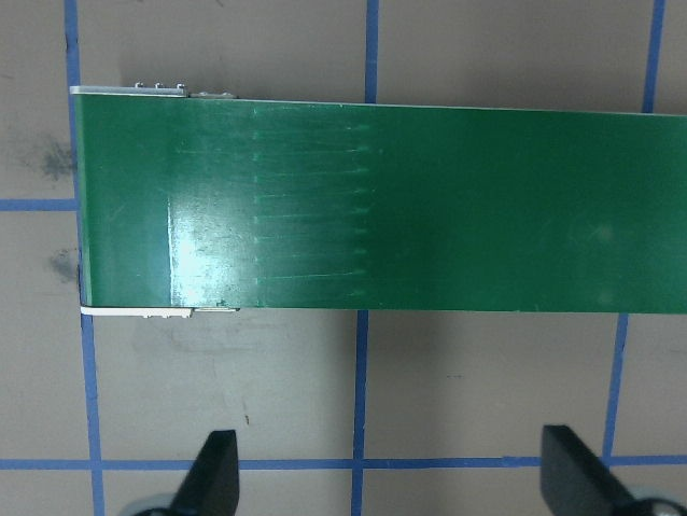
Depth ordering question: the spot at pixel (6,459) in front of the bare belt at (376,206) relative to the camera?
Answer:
Nope
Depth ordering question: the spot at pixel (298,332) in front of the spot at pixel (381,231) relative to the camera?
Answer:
Nope
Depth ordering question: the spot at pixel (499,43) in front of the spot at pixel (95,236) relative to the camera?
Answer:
Nope
